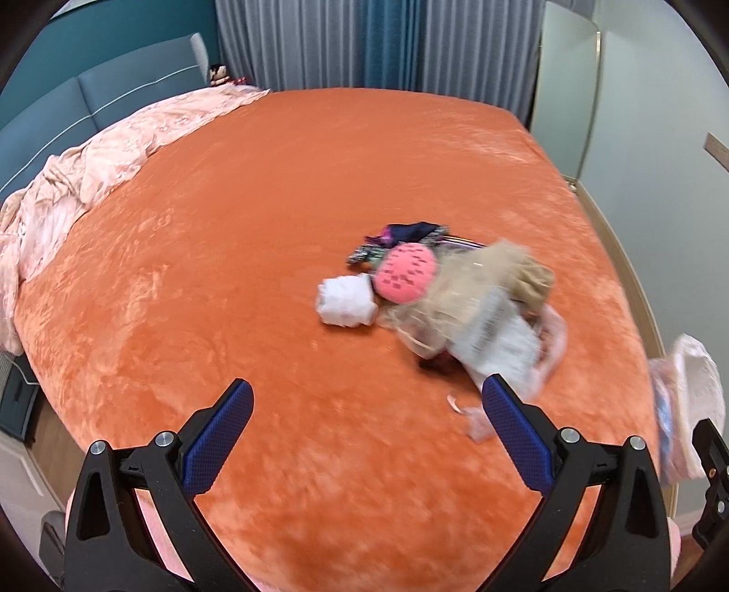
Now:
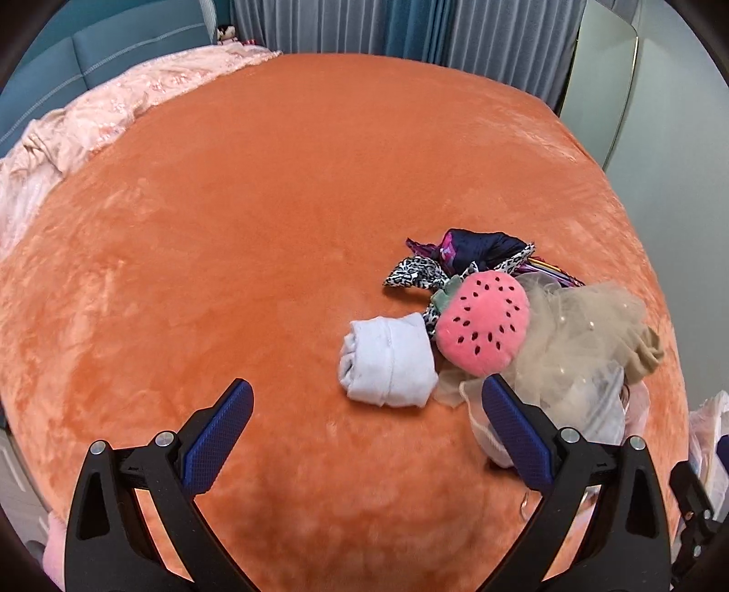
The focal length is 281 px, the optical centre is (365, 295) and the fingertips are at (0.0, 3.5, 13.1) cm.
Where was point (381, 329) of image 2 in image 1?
[339, 280]
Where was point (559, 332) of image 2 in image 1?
[458, 274]
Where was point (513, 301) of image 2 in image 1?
[421, 257]
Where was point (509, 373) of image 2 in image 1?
[421, 299]
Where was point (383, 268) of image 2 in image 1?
[348, 254]
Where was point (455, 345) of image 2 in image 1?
[383, 285]
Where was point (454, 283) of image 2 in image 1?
[386, 253]
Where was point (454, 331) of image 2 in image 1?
[382, 277]
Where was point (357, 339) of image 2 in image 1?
[325, 284]
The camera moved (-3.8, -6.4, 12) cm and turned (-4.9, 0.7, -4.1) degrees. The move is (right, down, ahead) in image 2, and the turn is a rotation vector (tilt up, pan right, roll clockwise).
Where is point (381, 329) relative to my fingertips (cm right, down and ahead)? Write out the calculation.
Same point in image 1: (339, 280)
Lens distortion: small
Without the rotation = (339, 280) rotated by (4.9, -0.7, 4.1) degrees = (337, 254)
Disparity in y = 254 − 329 = -75 px
Pixels from centre = 254 − 295 = -41 px
Depth = (focal length × move down − pixels from centre × move ahead) / disparity = (281 × (-6.4) − (-41) × 12) / (-75) = (-1798.4 − (-492)) / (-75) = -1306.4 / (-75) = 17.4 cm
Right of the camera = (x − centre x) × depth / focal length = (381 − 365) × 17.4 / 281 = 1.0 cm
Down from the camera = (y − centre y) × depth / focal length = (329 − 295) × 17.4 / 281 = 2.1 cm
Offset = (right, down, depth) − fingertips = (1.0, 2.1, 17.4) − (0.0, 3.5, 13.1) = (1.0, -1.4, 4.3) cm
If I closed now, would that point be between the fingertips? no
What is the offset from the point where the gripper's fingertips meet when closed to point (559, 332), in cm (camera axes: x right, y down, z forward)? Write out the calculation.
Same point in image 1: (458, 274)
Lens distortion: too large to triangulate
Depth ≈ 15.5 cm
Right of the camera ≈ 13.1 cm
Down from the camera ≈ 2.5 cm
Offset = (right, down, depth) − fingertips = (13.1, 2.5, 15.5) − (0.0, 3.5, 13.1) = (13.1, -1.0, 2.4) cm
If I closed now, would that point be between the fingertips? no
